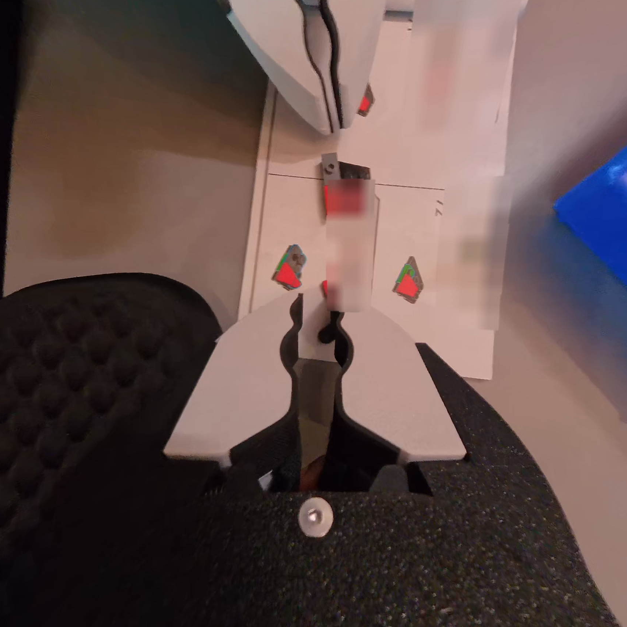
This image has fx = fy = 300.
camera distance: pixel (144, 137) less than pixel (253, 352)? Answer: no
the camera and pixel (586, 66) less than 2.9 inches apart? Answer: no
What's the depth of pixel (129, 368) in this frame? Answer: 5.4 inches
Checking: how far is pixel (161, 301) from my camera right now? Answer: 5.5 inches
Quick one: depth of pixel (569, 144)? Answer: 5.8 inches
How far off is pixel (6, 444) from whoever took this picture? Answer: 5.4 inches
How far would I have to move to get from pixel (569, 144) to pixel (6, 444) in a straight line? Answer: 12.0 inches
